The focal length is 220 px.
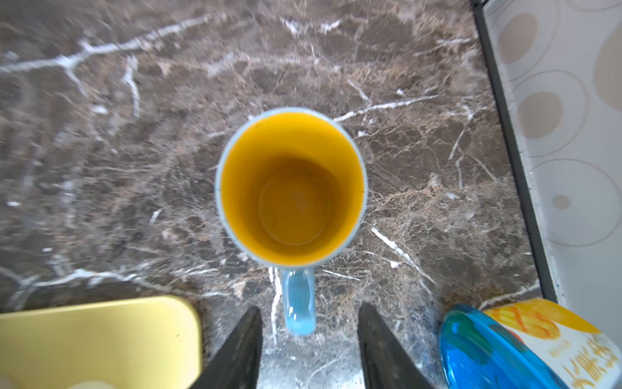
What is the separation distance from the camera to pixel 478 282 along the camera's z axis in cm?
23.3

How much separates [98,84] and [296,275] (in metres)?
0.300

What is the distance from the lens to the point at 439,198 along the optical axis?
245 mm

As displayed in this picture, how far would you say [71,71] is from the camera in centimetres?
24.0

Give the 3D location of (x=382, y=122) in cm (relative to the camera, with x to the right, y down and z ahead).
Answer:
(8.4, -7.7, 25.6)

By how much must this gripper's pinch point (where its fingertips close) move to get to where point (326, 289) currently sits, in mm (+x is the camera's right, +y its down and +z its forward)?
(17, 42, 127)

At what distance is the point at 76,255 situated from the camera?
0.211 meters

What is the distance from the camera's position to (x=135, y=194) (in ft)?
0.736

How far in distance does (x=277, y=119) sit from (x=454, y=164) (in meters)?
0.226

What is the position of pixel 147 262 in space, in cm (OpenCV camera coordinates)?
(-16.1, 6.5, 21.4)

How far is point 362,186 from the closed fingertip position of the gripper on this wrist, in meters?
0.068

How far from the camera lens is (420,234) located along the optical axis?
23.8 cm

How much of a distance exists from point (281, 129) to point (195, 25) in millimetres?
227

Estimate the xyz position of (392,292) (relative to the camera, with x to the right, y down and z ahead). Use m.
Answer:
(0.085, 0.097, 0.226)

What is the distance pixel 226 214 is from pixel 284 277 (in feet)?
0.148

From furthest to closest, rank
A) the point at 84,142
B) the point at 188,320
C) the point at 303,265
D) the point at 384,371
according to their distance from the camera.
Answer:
the point at 84,142 > the point at 188,320 > the point at 303,265 > the point at 384,371

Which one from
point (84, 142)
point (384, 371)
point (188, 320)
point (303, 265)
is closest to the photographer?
point (384, 371)

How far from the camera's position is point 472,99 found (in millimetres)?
269

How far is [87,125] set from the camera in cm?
23.2

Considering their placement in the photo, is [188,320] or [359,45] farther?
[359,45]

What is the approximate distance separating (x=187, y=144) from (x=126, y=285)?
14.2 centimetres

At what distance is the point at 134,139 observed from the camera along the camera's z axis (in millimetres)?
233

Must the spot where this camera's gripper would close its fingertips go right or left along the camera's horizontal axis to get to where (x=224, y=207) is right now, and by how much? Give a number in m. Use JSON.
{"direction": "left", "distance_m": 0.044}

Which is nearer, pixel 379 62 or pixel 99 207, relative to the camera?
pixel 99 207

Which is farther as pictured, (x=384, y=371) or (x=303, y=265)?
(x=303, y=265)

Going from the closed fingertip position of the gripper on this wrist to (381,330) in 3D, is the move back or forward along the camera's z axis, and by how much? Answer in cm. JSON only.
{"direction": "back", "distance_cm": 1.9}

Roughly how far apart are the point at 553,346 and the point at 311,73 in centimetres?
31.7
